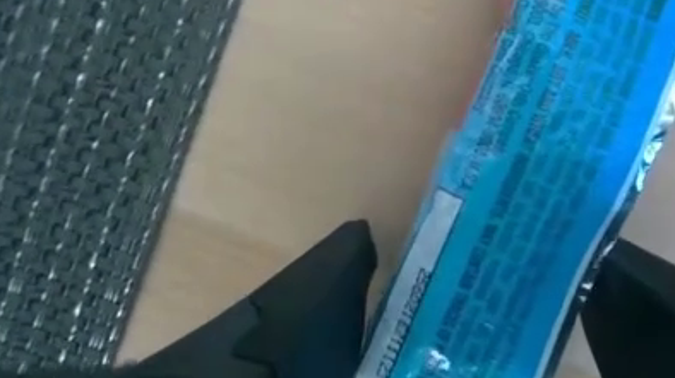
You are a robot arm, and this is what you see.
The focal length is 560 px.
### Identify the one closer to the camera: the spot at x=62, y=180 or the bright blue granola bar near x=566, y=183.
the bright blue granola bar near x=566, y=183

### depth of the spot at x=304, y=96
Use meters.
0.098 m

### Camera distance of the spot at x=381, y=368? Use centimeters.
9.1 cm

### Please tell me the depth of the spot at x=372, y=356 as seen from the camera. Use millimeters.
92 mm

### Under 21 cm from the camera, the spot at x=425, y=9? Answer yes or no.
yes

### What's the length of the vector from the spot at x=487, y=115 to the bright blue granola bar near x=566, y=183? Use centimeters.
1.6 cm

